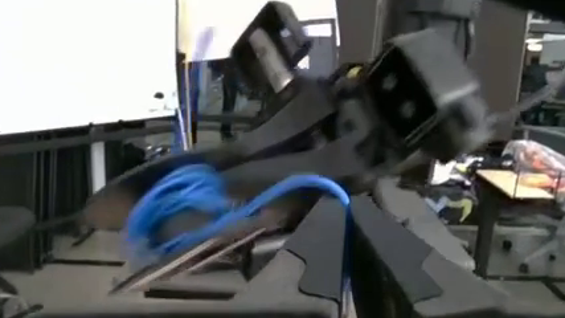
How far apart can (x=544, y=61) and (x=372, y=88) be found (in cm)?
392.2

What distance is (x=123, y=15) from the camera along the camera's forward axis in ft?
9.07

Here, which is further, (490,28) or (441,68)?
(490,28)

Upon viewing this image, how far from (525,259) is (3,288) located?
3279 mm

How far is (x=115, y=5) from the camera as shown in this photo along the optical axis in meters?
2.72

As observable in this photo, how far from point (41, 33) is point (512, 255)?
345.3cm

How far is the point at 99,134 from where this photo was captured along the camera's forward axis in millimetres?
2865

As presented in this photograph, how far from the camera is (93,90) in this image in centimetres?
270.1

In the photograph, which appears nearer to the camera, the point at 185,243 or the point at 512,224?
the point at 185,243

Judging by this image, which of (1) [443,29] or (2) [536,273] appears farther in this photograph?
(2) [536,273]

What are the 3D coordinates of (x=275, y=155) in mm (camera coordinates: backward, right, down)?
(-215, -3, -2)

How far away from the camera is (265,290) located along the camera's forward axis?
0.06 m

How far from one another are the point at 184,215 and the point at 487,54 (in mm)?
3399

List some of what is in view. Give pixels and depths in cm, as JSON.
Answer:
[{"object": "blue windings", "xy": [177, 207], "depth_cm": 17.4}]

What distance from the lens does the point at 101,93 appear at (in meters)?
2.74

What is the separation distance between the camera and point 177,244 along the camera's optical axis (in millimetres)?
174

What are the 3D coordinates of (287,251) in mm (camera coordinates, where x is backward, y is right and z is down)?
(-74, 1, 16)

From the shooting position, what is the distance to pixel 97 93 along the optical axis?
2.73 meters
